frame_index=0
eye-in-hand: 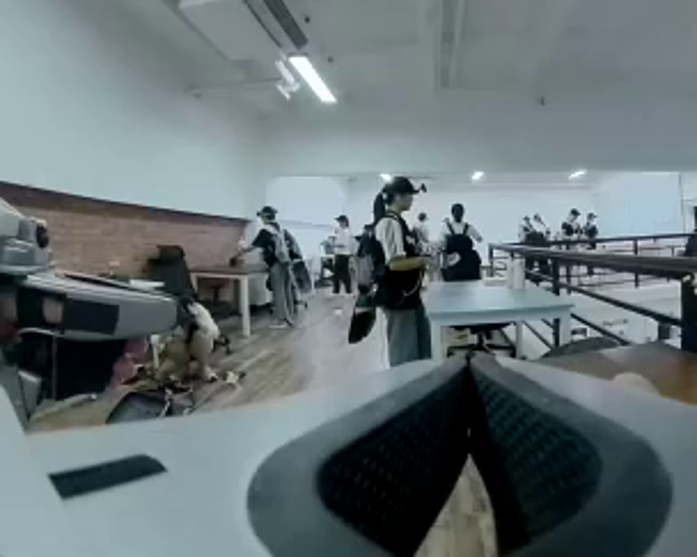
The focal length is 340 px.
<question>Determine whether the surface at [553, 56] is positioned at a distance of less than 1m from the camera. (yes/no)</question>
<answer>No.</answer>
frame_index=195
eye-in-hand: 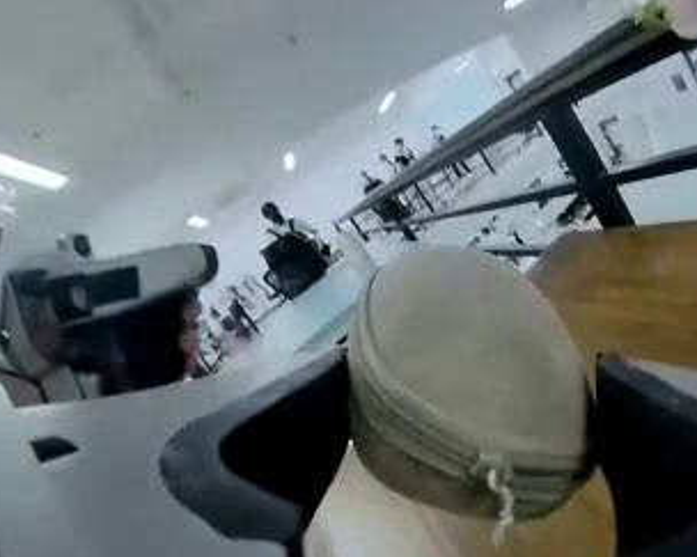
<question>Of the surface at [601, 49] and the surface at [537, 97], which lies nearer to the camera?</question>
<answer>The surface at [601, 49].</answer>
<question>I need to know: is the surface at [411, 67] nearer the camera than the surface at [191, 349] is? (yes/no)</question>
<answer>No.</answer>
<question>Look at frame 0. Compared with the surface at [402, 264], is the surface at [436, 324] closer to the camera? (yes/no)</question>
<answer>Yes.</answer>
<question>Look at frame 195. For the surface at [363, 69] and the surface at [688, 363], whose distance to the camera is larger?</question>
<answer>The surface at [363, 69].</answer>
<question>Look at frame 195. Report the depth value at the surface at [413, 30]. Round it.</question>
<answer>3.8m.</answer>
